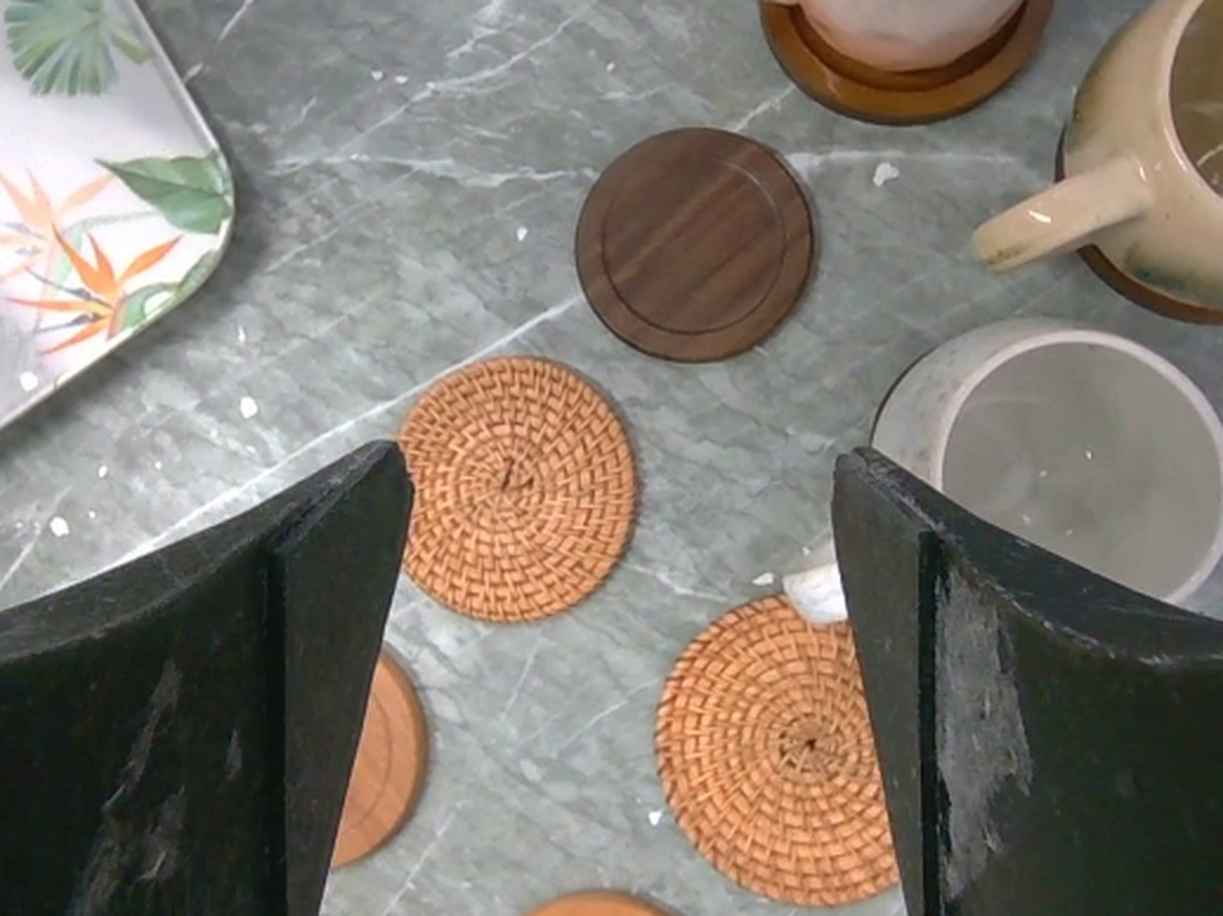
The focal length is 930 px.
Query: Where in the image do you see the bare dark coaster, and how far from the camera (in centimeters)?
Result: 692,244, 35.0 cm
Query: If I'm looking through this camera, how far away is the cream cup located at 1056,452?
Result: ~32.6 cm
